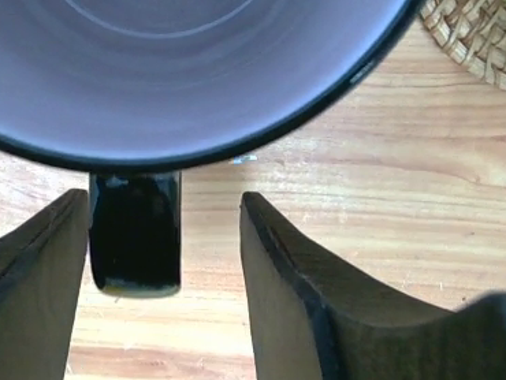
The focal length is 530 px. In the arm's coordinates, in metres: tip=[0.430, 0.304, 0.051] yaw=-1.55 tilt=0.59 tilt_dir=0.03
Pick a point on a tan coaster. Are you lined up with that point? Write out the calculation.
Tan coaster: at (480, 33)
Going straight down, the gripper lands at: (163, 205)
Offset right in the image: about 0.095 m
Offset up in the image: about 0.046 m
Image right, in the arm's axes = (cos(yaw), sin(yaw)) = (cos(-1.55), sin(-1.55)) = (0.021, -1.000)
Image up, in the arm's axes = (-sin(yaw), cos(yaw)) = (1.000, 0.021)
Move = offset right * image right + offset up * image up = 0.095 * (0.021, -1.000) + 0.046 * (1.000, 0.021) = (0.048, -0.094) m
Goal = tip + move = (0.430, 0.304) + (0.048, -0.094) = (0.478, 0.210) m
Length of the move = sqrt(0.048^2 + (-0.094)^2) = 0.106 m
Lined up (within 0.02 m)? 0.106 >= 0.02, so no
